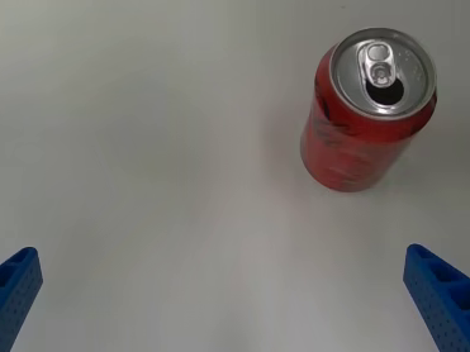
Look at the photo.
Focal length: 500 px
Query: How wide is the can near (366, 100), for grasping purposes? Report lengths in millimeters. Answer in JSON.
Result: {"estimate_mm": 62}
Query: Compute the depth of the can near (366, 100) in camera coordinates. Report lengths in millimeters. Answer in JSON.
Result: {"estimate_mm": 254}
